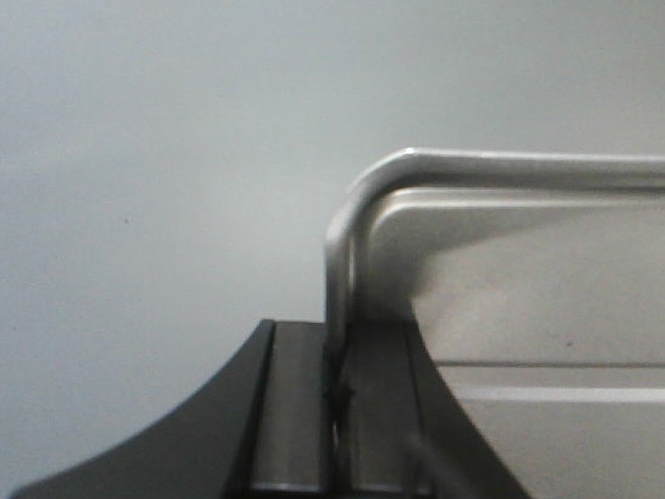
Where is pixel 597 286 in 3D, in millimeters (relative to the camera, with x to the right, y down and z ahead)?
(53, 7, 122)

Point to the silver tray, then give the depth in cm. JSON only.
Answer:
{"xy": [560, 336], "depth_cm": 12.4}

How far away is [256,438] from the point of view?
0.274 feet

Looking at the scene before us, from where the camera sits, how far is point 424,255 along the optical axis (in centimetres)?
11.4

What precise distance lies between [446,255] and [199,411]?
5.4 cm

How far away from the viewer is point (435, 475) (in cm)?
7.5

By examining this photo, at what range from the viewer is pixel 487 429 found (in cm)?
12.5

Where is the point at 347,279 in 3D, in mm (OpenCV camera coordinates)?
(3, 6, 111)

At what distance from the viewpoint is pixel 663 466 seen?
0.130m

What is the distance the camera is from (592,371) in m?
0.125

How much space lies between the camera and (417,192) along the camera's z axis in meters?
0.112

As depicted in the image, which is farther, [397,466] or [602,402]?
[602,402]

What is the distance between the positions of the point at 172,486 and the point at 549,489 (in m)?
0.094

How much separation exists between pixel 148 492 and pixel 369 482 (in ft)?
0.090

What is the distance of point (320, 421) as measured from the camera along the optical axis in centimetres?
9.0

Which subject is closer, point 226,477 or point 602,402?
point 226,477

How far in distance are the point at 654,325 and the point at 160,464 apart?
0.101 m
